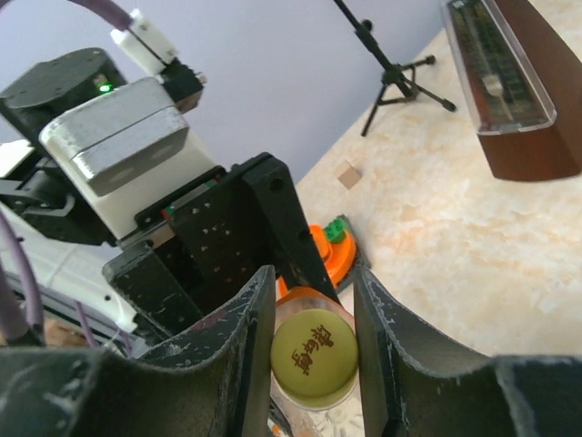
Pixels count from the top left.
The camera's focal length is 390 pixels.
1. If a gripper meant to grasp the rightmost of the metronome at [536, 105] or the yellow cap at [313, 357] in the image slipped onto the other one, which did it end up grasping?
the yellow cap
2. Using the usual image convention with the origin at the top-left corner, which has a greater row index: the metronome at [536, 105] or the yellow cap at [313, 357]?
the yellow cap
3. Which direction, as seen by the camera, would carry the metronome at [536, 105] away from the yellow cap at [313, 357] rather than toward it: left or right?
right
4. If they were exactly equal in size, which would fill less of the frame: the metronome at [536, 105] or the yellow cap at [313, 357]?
the metronome
